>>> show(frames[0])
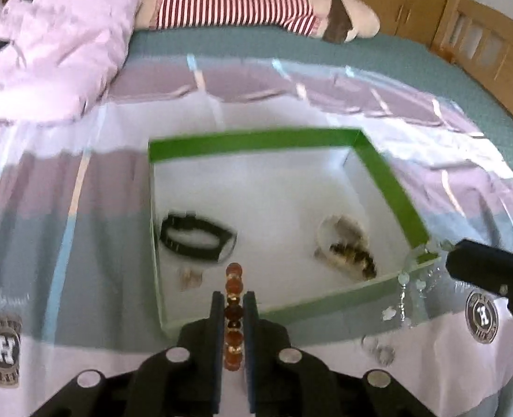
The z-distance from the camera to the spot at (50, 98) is 36.7 cm.
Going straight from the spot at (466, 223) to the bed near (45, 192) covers 63.5 cm.
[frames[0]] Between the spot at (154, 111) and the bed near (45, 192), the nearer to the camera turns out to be the bed near (45, 192).
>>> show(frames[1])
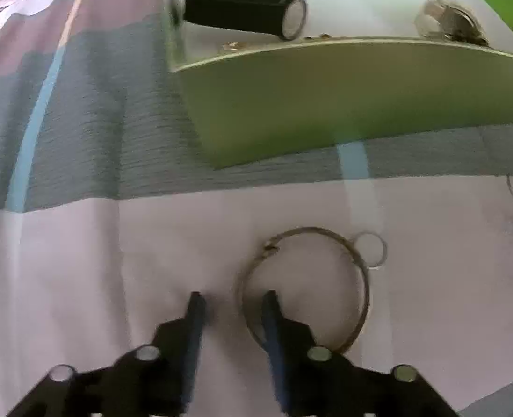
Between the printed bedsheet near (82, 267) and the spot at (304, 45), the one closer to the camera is the spot at (304, 45).
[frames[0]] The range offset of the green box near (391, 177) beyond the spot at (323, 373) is 25.6 cm.
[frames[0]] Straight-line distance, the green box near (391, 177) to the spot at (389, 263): 10.6 cm.
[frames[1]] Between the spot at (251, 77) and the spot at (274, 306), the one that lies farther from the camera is the spot at (274, 306).
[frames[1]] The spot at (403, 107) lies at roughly 11.8 cm from the camera.
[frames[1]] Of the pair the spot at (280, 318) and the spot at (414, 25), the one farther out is the spot at (414, 25).
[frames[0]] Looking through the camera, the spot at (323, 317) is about 27.9 cm away.
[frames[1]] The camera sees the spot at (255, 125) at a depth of 11.2 cm.
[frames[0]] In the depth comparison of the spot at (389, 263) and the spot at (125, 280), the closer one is the spot at (125, 280).
